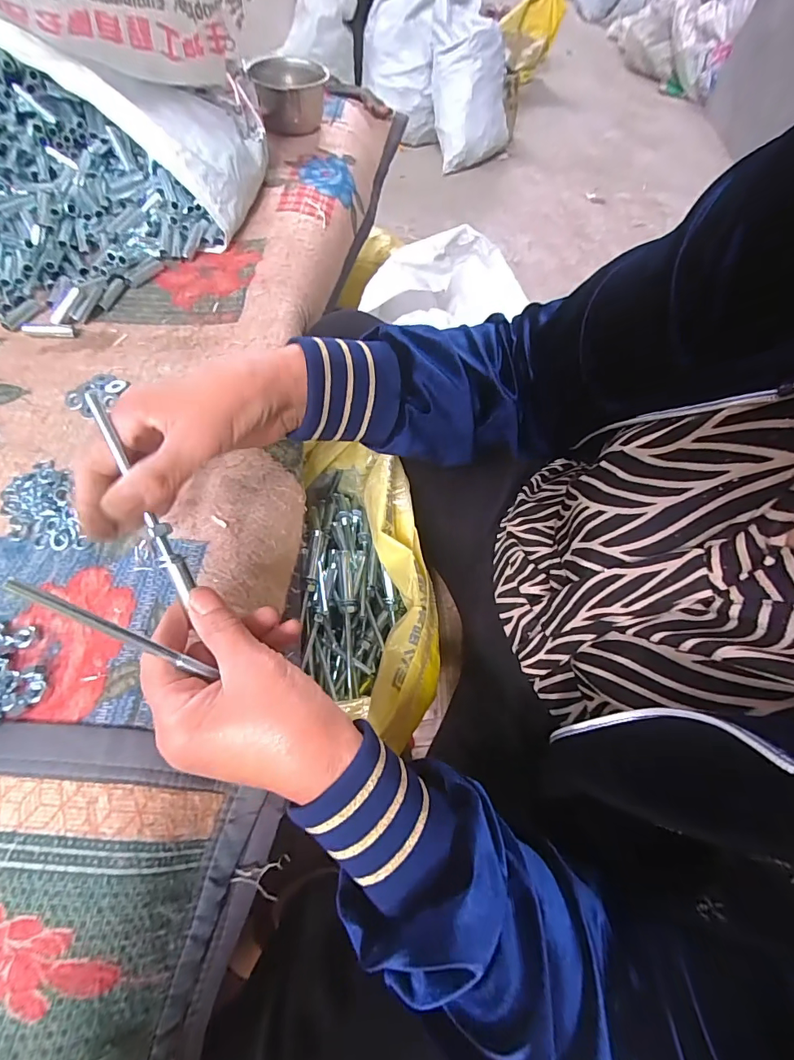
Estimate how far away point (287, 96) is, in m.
0.675
